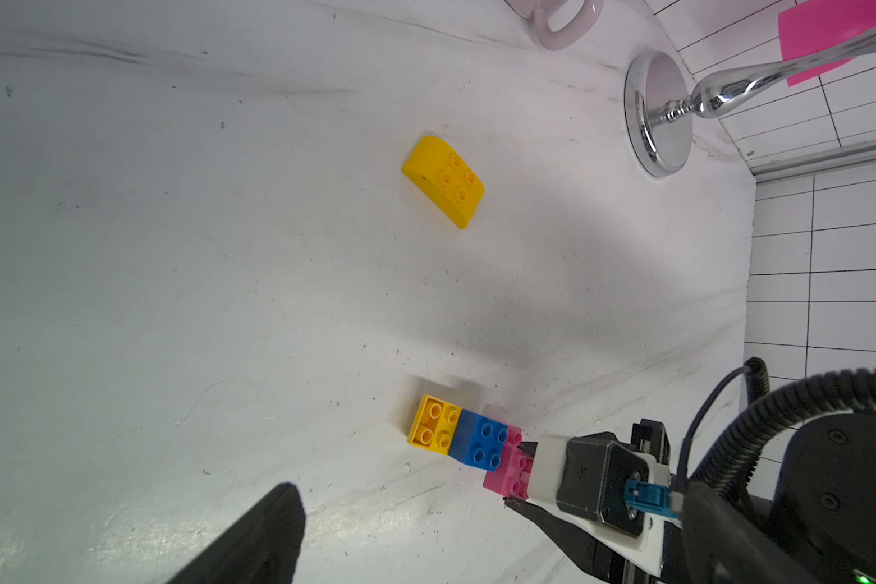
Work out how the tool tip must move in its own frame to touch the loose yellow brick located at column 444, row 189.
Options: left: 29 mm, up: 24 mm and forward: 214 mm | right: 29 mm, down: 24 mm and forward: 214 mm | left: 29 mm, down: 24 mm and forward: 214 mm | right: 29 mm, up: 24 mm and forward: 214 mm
left: 29 mm, up: 24 mm and forward: 214 mm

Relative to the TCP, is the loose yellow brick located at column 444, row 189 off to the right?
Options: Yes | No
No

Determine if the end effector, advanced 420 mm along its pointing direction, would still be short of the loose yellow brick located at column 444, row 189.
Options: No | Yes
No

